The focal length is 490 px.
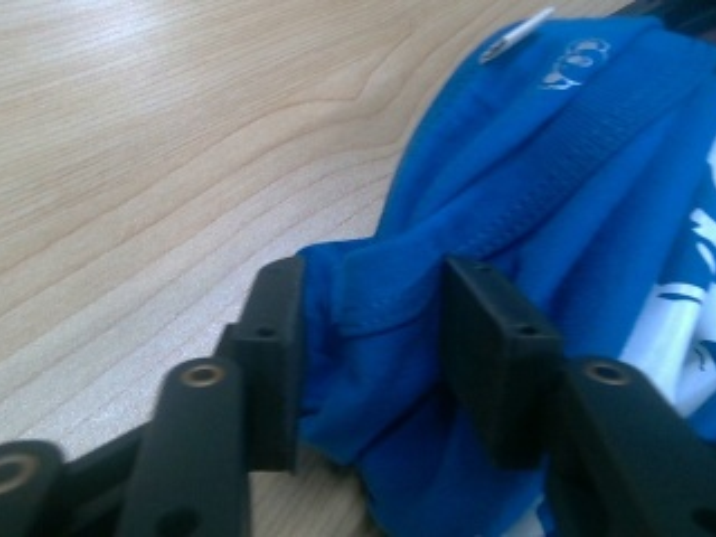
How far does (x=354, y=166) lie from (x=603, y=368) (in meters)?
0.122

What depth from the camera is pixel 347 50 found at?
20.7 centimetres

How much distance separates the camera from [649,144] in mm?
103

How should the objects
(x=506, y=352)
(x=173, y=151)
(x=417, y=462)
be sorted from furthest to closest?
(x=173, y=151) → (x=417, y=462) → (x=506, y=352)

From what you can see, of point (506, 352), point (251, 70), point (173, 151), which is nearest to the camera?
point (506, 352)

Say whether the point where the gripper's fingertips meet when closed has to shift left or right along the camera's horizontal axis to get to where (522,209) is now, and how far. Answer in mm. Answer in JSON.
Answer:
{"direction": "right", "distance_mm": 28}

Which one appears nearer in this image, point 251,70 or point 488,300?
point 488,300

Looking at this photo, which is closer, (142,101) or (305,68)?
(142,101)

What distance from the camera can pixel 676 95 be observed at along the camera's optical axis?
0.105m

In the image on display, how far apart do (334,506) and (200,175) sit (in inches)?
4.17

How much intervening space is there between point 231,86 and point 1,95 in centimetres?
7.5

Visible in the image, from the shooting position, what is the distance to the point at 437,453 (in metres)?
0.094

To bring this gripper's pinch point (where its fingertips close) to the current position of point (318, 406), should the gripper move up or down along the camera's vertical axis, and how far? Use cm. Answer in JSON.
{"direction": "down", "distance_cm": 2.0}

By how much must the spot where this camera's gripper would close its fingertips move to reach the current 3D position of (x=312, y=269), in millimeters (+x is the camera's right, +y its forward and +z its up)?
(-13, 6, 6)

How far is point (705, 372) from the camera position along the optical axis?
0.111 m

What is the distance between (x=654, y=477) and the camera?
5.2cm

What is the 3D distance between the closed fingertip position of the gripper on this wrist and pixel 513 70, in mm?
64

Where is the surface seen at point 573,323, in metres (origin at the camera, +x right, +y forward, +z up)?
(0.037, 0.086, -0.009)

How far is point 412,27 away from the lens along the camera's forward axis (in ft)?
0.749

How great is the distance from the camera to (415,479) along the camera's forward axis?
0.307 ft

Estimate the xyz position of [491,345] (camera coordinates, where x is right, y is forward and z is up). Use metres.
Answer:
(0.020, 0.076, -0.012)

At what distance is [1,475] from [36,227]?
0.098 metres

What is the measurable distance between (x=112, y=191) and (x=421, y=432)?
0.113m

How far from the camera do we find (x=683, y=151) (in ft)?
0.337

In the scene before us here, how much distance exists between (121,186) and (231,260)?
41 millimetres

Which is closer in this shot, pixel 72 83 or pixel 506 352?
pixel 506 352

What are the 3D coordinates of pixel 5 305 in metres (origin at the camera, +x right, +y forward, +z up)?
(-0.091, 0.117, -0.010)
